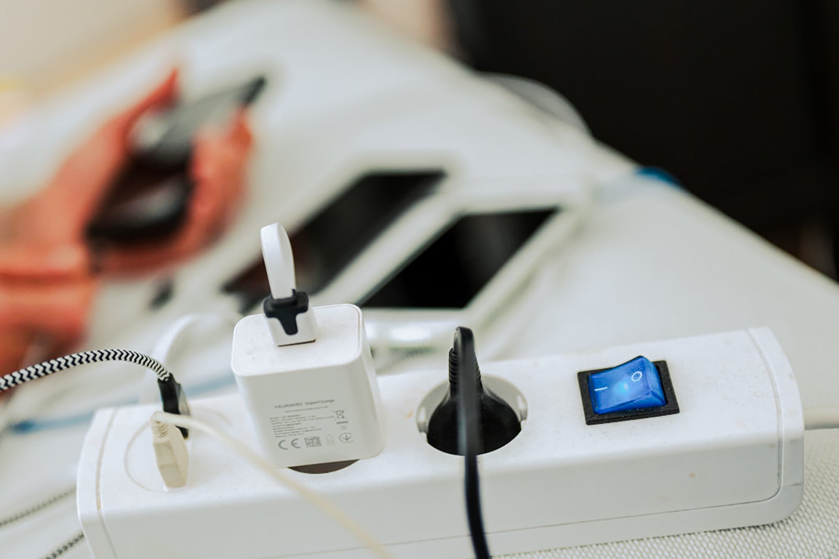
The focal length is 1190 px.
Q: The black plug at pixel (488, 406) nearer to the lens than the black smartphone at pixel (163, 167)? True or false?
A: true
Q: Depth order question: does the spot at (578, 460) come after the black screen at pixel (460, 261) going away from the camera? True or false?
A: false
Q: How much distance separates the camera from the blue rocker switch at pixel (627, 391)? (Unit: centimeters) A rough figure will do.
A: around 42cm
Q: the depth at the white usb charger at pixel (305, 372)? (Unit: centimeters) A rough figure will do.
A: around 40cm
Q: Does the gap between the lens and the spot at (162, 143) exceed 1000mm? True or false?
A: false
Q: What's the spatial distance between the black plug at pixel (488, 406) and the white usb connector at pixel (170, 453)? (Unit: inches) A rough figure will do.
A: around 4in
